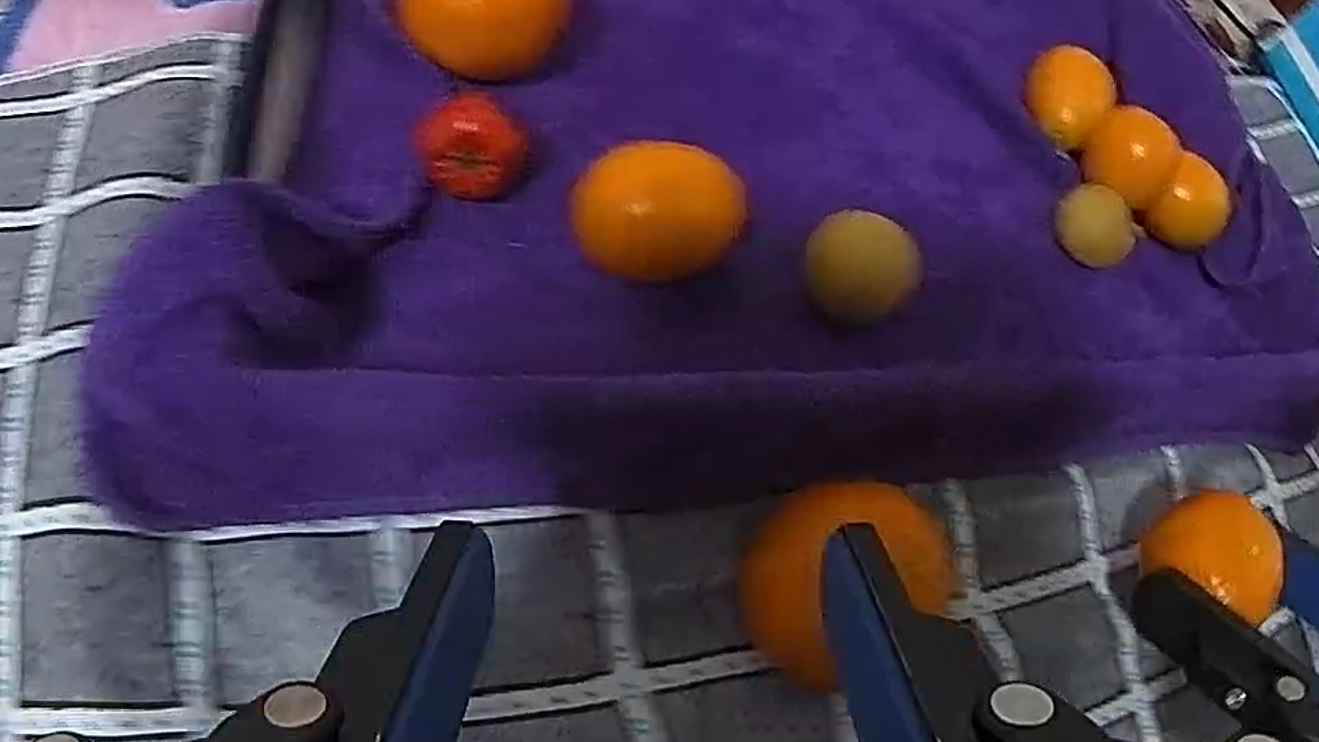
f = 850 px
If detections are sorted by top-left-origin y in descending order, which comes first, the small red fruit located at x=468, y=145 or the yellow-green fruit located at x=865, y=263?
The yellow-green fruit
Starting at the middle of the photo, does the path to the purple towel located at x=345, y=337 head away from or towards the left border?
Towards
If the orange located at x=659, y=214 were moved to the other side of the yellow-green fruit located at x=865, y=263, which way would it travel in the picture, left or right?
Right
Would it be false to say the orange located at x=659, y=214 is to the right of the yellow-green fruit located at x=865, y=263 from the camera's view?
Yes
